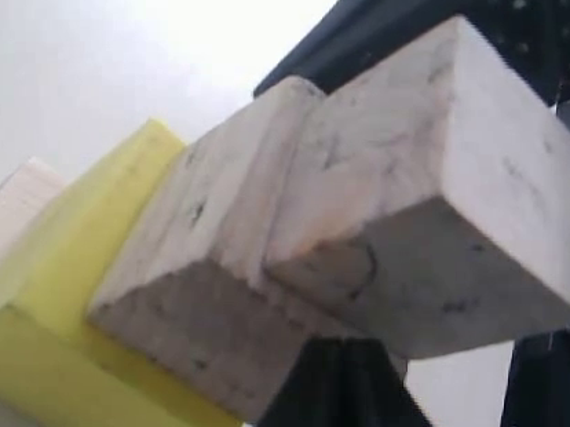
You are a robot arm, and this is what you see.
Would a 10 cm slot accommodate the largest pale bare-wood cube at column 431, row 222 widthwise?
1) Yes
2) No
1)
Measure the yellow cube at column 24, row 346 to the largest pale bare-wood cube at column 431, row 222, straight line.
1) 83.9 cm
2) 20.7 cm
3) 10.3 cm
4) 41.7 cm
3)
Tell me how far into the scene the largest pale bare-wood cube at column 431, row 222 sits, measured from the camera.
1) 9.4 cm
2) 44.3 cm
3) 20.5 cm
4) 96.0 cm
1)
